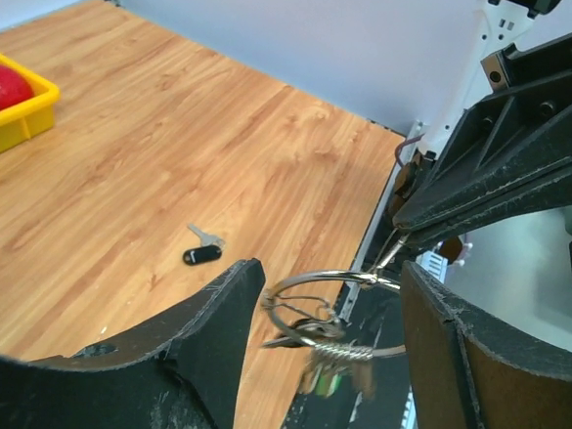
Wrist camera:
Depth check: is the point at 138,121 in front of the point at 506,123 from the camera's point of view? no
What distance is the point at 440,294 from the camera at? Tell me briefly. 10.4 cm from the camera.
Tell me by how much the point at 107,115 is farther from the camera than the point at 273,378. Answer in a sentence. I'd say 22.6 cm.
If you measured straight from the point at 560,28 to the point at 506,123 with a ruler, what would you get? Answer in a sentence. My estimate is 64.5 cm.
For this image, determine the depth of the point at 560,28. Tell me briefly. Somewhere near 64.6 cm.
